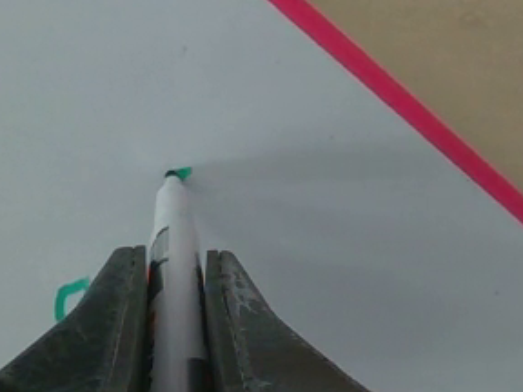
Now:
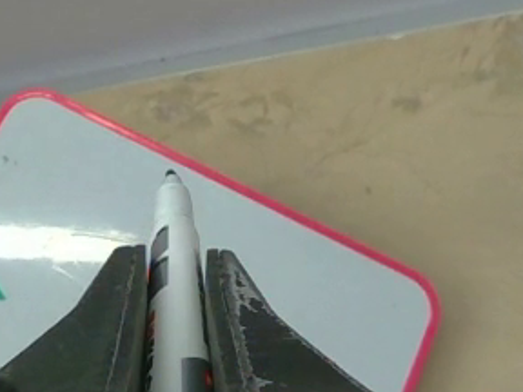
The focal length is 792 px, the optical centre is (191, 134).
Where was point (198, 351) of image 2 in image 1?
moved
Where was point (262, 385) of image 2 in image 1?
on the gripper
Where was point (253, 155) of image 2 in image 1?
out of view
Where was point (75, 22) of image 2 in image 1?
out of view
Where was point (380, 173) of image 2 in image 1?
out of view
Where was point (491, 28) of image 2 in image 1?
out of view
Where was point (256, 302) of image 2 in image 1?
on the gripper
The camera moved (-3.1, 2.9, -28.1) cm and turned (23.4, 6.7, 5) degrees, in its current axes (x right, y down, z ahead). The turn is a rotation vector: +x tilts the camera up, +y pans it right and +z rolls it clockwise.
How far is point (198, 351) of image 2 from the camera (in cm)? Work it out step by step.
In image 1: it moved, so can't triangulate
Depth by eye ≈ 10.8 cm
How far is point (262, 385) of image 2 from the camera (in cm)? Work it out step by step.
In image 1: it moves with the camera, so can't triangulate
Depth by eye ≈ 8.2 cm
